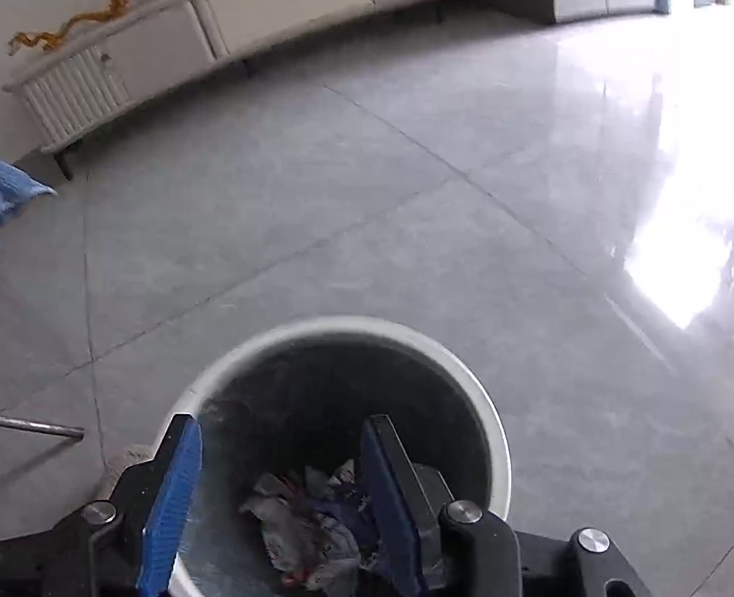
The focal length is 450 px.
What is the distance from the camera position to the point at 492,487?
0.843 feet

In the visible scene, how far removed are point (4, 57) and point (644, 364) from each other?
6.277ft

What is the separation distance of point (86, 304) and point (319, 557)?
0.731 m

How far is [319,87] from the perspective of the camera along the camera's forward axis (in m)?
1.263

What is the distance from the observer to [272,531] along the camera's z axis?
360 mm

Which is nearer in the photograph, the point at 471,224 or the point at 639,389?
the point at 639,389

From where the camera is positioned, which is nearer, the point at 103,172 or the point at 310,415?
the point at 310,415

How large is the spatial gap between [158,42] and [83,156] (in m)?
0.486

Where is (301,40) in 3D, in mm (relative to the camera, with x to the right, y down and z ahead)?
(-225, -1053, 1617)

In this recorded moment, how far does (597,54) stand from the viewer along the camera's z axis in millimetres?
1253

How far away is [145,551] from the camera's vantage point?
0.066 m

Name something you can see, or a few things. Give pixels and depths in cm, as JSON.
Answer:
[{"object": "white-rimmed bin", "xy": [496, 462], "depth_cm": 26.5}, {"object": "thin metal bar", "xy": [25, 426], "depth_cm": 52.7}, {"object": "low white cabinet", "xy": [259, 15], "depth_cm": 122.2}]

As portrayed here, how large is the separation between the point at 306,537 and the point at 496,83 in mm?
1207

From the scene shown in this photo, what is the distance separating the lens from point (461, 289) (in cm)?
69.4

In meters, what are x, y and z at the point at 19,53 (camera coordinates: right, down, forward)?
(-1.114, -0.861, 1.012)

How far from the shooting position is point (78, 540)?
0.197 feet

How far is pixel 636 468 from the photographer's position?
1.553 ft

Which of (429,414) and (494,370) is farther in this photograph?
(494,370)
